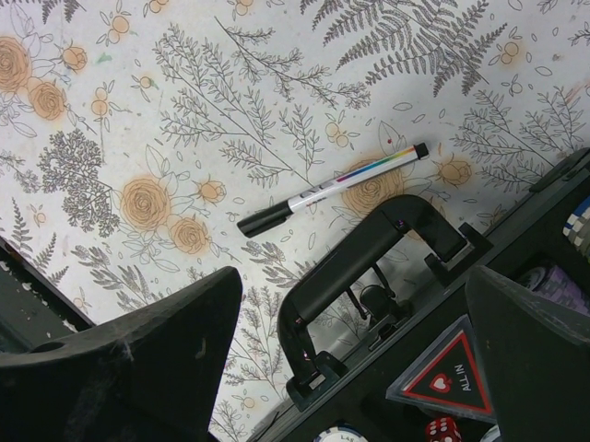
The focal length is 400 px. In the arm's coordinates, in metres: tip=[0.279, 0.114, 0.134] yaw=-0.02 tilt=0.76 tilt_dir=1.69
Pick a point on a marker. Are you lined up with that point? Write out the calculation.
Marker: pixel (274, 215)
Spot straight below the gripper: (376, 233)
Offset right in the image ≈ -0.072 m
Offset up in the image ≈ 0.009 m
Image right, in the arm's axes = (cos(yaw), sin(yaw)) = (cos(-0.02), sin(-0.02)) = (1.000, -0.020)
Image up, in the arm's axes = (-sin(yaw), cos(yaw)) = (0.020, 1.000)
Move = offset right × image right + offset up × image up = -0.072 × (1.000, -0.020) + 0.009 × (0.020, 1.000) = (-0.072, 0.010) m
Goal = tip + move = (0.279, 0.114) + (-0.072, 0.010) = (0.207, 0.124) m
Length of the move = √((-0.072)² + 0.010²) = 0.073 m
Lined up (within 0.02 m)? 0.073 ≥ 0.02, so no
